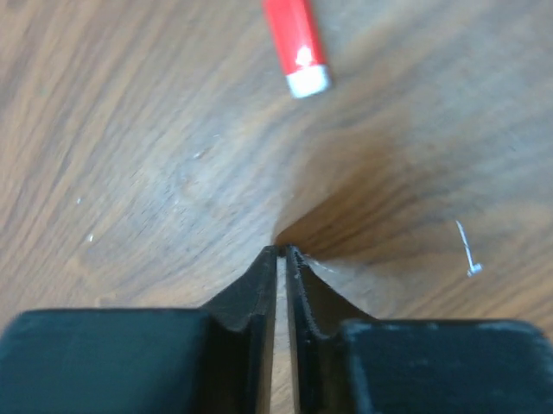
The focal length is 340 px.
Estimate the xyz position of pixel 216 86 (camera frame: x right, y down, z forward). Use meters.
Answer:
(-0.025, -0.048, 0.129)

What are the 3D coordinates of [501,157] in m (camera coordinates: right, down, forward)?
(0.074, -0.019, 0.114)

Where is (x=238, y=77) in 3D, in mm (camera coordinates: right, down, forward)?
(-16, -50, 125)

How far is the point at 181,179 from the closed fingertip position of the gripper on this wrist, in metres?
0.054

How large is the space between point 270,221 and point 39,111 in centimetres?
11.8

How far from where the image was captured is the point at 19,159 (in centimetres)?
16.9

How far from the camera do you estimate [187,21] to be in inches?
4.79

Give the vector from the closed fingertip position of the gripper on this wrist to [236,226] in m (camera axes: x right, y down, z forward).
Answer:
(-0.020, -0.012, 0.003)

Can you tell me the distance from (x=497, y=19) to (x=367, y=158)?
56mm

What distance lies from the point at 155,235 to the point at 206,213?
3.3 cm

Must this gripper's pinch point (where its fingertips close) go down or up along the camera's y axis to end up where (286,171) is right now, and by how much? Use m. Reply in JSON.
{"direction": "up", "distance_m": 0.034}

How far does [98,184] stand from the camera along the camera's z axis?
6.40 inches

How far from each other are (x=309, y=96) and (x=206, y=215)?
69 mm

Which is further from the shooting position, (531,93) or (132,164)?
(132,164)

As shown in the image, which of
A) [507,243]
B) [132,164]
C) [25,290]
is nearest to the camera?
[507,243]

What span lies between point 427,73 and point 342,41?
0.030 meters

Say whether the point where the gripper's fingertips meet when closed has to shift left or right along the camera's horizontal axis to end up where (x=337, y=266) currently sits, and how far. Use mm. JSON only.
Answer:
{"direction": "right", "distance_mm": 25}

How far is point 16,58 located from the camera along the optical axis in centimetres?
14.6

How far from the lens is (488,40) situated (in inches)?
4.02

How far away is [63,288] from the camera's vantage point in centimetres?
20.2

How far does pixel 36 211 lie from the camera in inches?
7.12

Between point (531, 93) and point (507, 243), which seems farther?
point (507, 243)

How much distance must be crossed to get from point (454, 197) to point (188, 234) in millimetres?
115

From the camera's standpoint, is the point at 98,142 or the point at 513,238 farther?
the point at 98,142

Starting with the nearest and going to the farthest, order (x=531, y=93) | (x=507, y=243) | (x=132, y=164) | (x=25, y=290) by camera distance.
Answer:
(x=531, y=93), (x=507, y=243), (x=132, y=164), (x=25, y=290)

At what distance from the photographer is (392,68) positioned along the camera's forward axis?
0.112 metres

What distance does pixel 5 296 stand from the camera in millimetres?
220
